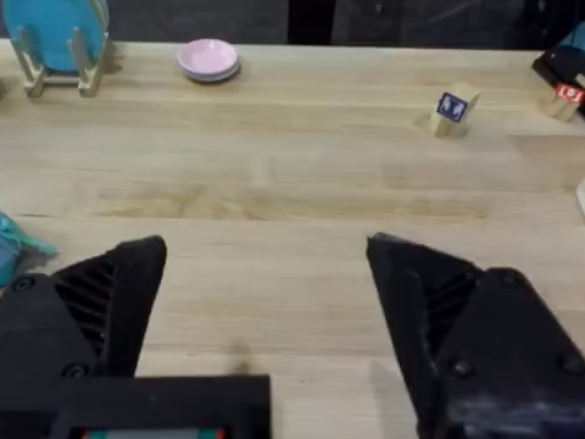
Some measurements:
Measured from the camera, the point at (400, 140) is 21.0 in away.
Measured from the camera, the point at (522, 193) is 19.5 in away.
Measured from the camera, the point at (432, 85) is 23.6 in away.
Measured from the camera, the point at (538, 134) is 21.7 in away.
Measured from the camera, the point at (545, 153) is 21.0 in away.
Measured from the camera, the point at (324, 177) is 19.3 in away.
